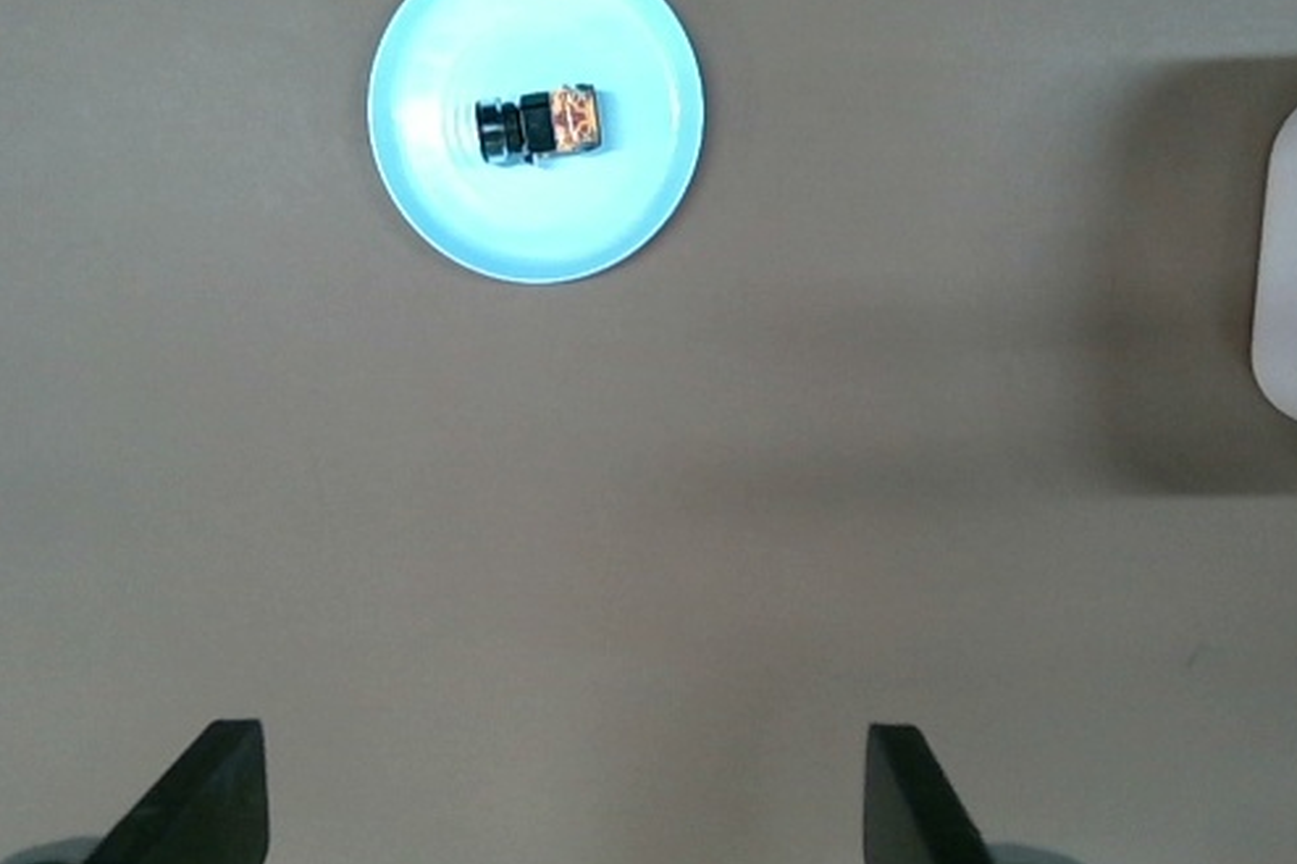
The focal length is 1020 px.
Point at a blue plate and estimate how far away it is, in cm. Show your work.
Position in the image: (531, 14)
Endpoints: (368, 111), (702, 111)
Apparent size = 702 − 368 = 334 px
Actual size ≈ 18.6 cm
Distance from the camera = focal length × actual size ÷ apparent size = 1020 × 18.6 ÷ 334 = 56.8 cm
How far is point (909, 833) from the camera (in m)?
0.127
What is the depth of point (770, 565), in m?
0.633
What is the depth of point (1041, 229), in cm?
59.4
